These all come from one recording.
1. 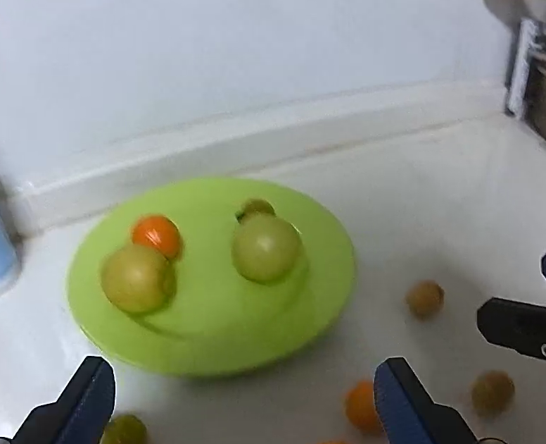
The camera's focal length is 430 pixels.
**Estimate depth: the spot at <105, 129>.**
approximately 15.2 inches

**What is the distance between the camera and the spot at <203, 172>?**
approximately 17.5 inches

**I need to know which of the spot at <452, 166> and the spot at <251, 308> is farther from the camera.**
the spot at <452, 166>

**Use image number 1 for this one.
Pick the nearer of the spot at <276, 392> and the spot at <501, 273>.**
the spot at <276, 392>

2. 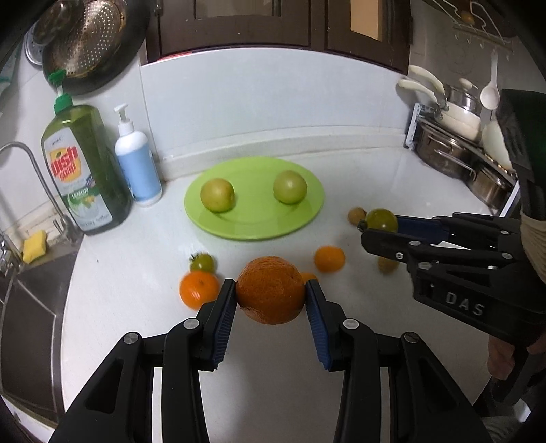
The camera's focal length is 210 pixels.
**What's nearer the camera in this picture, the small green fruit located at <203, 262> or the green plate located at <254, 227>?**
the small green fruit

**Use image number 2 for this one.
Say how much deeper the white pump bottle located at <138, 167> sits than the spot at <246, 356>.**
approximately 4.3 inches

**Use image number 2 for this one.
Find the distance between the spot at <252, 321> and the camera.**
approximately 7.7 inches

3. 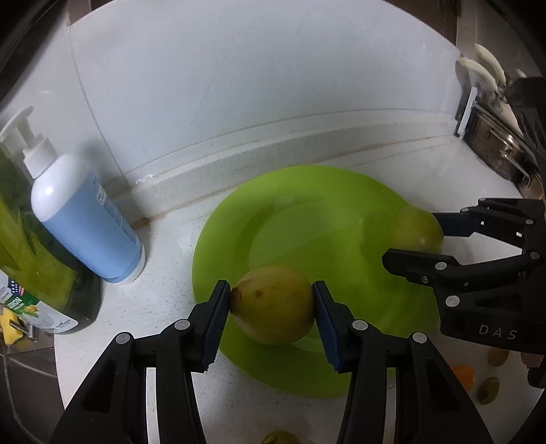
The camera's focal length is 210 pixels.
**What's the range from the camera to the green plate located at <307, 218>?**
approximately 7.9 inches

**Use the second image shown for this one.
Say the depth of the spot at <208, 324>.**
approximately 3.1 inches

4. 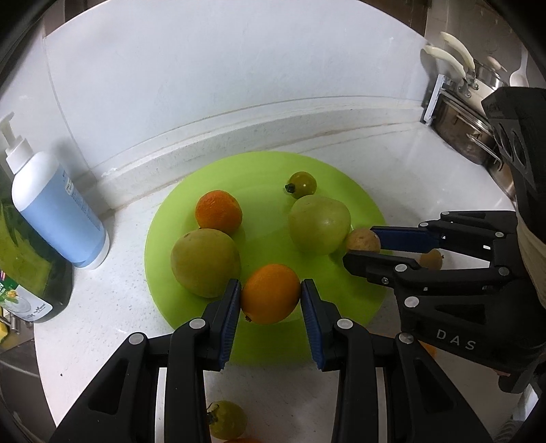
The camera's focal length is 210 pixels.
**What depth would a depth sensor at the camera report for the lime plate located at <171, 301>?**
approximately 5.4 inches

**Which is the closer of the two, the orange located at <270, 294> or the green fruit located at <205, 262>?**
the orange

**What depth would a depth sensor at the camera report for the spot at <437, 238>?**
approximately 4.3 inches

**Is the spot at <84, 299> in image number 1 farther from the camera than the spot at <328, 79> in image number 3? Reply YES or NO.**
YES

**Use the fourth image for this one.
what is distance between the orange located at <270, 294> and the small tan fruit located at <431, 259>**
approximately 6.3 inches

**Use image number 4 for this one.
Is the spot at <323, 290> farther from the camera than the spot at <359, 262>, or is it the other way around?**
the spot at <323, 290>

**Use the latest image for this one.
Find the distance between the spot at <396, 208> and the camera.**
approximately 8.7 inches

